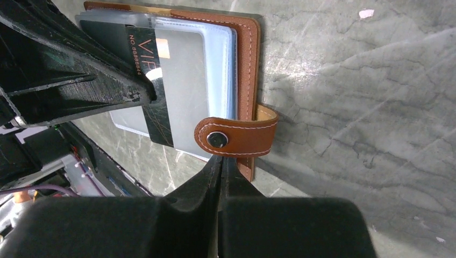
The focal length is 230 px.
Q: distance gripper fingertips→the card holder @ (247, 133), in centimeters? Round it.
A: 4 cm
